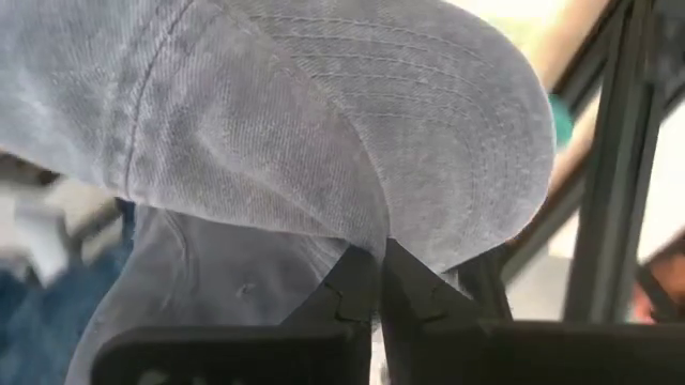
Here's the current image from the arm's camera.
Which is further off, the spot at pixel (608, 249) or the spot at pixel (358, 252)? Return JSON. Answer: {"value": "spot at pixel (608, 249)"}
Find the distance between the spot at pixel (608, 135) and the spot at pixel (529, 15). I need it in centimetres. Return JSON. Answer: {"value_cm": 8.6}
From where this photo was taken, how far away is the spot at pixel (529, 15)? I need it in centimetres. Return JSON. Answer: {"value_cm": 21.1}
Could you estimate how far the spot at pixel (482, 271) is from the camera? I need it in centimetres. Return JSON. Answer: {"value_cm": 32.0}
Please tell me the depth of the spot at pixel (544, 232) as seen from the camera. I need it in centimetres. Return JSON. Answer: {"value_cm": 32.7}
